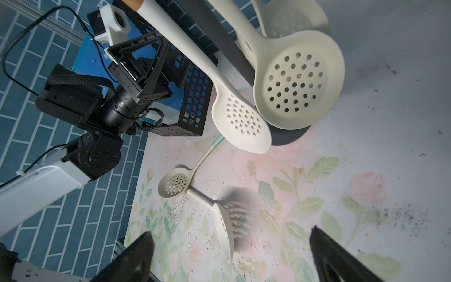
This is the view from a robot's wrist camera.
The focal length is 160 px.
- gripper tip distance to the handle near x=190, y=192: 384 millimetres.
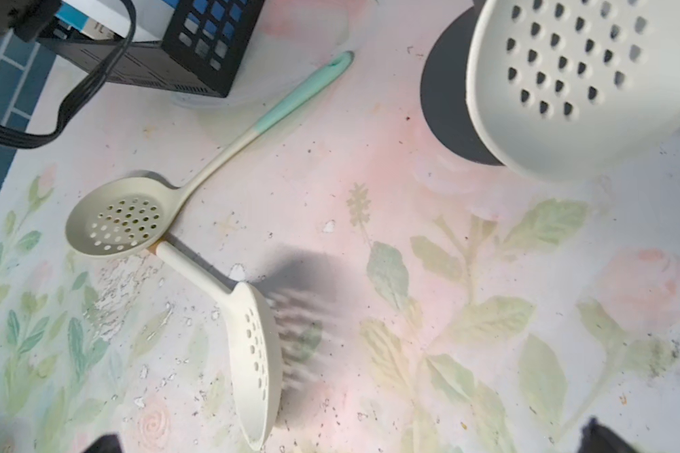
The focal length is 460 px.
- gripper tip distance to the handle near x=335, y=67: 374 millimetres.
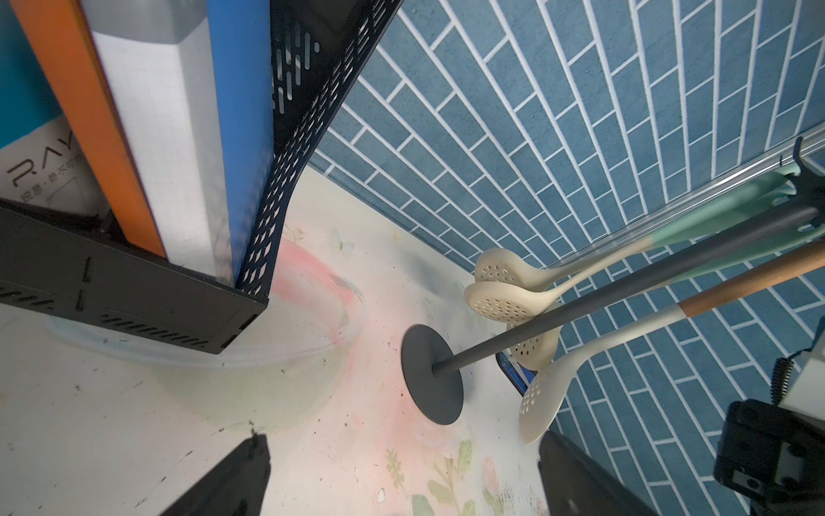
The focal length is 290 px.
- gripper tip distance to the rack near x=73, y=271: 188 millimetres.
